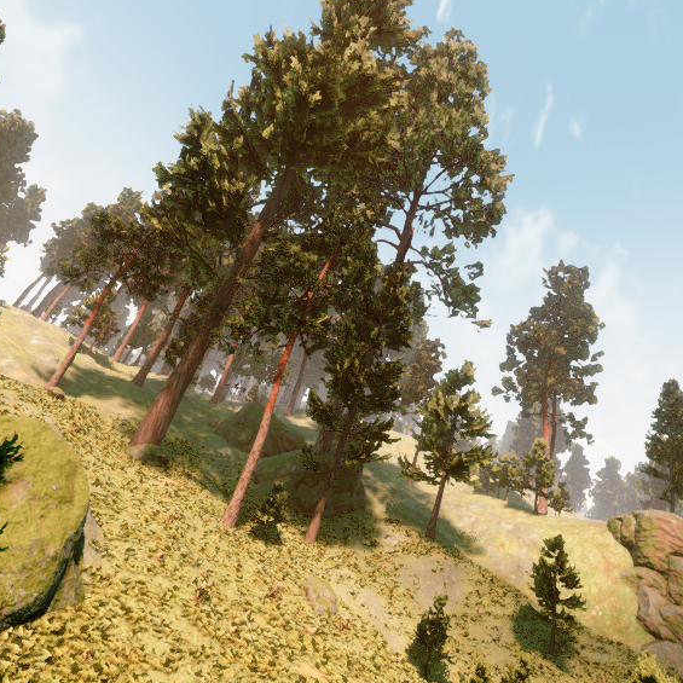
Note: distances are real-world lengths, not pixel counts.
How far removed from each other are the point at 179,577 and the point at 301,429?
1427 inches

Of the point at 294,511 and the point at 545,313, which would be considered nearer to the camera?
the point at 294,511

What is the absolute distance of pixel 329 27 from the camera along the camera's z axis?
41.7m

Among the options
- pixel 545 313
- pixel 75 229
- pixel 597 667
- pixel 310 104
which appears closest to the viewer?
pixel 597 667

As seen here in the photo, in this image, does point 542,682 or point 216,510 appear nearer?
point 542,682

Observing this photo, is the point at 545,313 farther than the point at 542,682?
Yes

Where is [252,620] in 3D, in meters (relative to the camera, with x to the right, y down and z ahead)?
(-3.61, 11.33, 16.42)

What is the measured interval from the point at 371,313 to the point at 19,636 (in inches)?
1073

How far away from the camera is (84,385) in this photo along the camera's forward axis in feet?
125

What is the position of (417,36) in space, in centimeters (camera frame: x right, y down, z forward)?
(999, -3981, 4844)

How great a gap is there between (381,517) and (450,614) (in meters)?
12.0

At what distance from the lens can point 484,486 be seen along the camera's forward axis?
233 feet

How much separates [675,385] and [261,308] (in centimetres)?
4713

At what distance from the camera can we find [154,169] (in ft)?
94.5

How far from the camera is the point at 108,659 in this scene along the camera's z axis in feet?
38.2

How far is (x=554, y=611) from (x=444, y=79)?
4953cm

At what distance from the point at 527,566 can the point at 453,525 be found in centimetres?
818

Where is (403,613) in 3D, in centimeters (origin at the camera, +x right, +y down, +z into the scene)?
(377, 1633, 2394)

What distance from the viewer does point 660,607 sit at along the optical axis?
29.0 meters

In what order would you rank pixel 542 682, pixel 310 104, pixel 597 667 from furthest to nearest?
1. pixel 310 104
2. pixel 597 667
3. pixel 542 682

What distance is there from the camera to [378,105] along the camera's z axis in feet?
127

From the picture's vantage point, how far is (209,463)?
1360 inches

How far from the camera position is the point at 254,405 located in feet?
145
